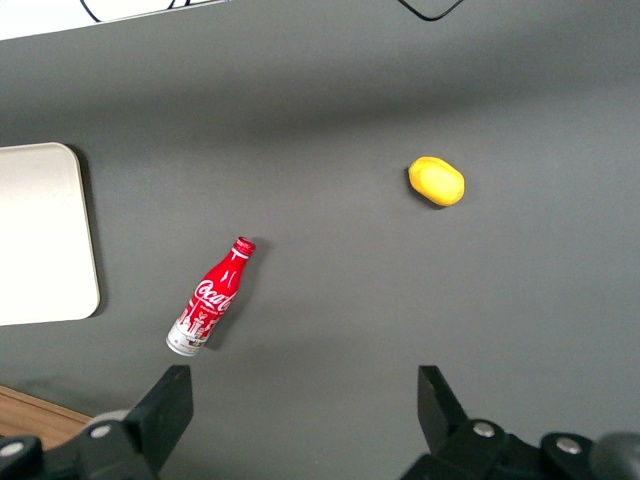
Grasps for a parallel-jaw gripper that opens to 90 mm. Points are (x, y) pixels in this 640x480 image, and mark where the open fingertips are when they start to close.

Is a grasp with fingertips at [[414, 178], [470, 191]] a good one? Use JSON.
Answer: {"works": false, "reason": "finger_hits_object"}

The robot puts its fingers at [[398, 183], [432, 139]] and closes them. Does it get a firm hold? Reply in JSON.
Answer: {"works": false, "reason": "slips"}

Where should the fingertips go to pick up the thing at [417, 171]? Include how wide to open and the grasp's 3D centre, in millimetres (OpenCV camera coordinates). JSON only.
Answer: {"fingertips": [[419, 202], [449, 160]], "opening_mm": 73, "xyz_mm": [157, -84, 549]}

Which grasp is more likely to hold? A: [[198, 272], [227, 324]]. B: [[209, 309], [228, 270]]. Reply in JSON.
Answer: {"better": "A", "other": "too_narrow"}

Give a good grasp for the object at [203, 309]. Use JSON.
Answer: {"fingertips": [[196, 280], [237, 307]]}

